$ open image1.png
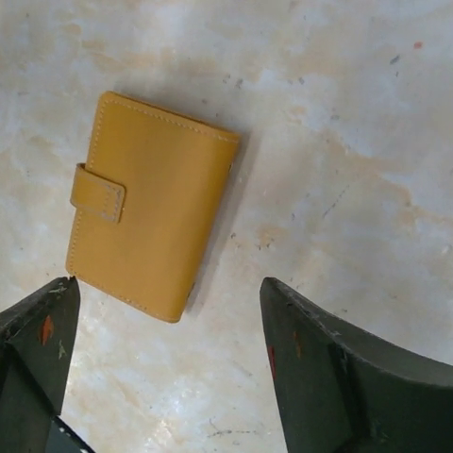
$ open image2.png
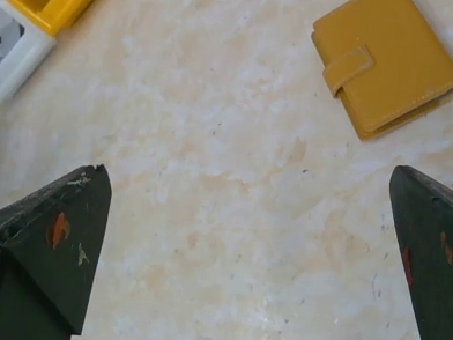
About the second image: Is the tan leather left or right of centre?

Right.

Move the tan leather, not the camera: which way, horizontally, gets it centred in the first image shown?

Right.

